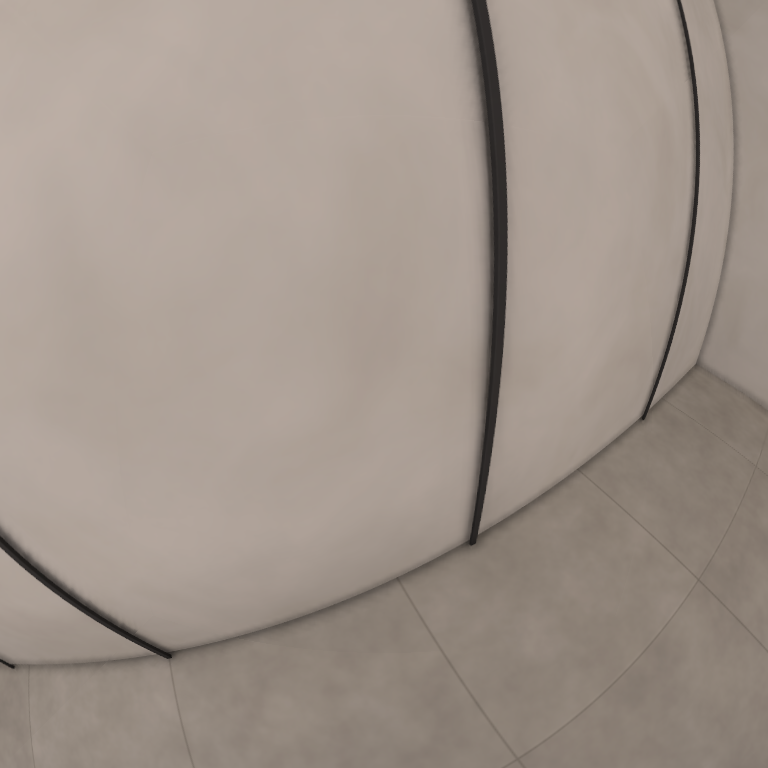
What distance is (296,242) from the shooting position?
0.947 feet

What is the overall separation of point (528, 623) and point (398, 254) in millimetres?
734

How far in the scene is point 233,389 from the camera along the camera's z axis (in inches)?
12.99

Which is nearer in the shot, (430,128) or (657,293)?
(430,128)

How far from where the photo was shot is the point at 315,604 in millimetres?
619

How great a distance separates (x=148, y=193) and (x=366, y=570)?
2.286 ft

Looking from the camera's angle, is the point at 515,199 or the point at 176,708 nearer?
the point at 515,199

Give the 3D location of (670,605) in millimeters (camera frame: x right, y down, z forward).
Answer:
(663, 512, 472)

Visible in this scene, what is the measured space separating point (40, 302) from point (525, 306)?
1.907 ft

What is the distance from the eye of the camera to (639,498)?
739mm

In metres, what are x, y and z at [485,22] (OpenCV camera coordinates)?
(0.110, -0.393, 0.209)

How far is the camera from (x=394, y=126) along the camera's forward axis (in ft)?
0.87

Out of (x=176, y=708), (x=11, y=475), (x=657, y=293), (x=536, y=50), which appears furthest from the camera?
(x=657, y=293)

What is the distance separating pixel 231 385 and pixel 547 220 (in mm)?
449

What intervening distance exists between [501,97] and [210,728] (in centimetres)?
116.1

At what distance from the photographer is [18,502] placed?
0.798ft

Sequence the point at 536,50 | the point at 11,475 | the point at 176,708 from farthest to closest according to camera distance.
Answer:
the point at 176,708
the point at 536,50
the point at 11,475

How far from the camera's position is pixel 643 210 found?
1.590 ft

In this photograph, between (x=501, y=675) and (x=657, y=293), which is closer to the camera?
(x=501, y=675)

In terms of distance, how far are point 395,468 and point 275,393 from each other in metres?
0.23

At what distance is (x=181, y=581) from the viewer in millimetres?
427

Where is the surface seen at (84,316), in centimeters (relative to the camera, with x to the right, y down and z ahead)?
(-27.4, -6.2, 22.4)

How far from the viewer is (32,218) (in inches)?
6.19
